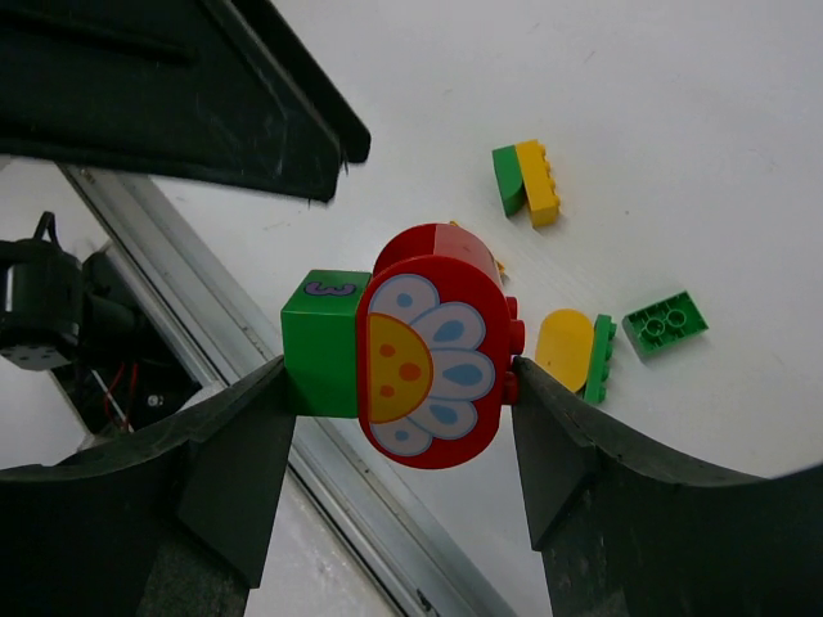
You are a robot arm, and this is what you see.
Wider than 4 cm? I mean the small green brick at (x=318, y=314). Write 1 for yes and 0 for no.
0
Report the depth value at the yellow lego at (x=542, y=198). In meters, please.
Around 0.398 m
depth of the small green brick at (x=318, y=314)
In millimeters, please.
Around 124 mm
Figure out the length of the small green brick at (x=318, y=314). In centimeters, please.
Around 4.0 cm
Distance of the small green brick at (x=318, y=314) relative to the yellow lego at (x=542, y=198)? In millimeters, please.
Around 311 mm
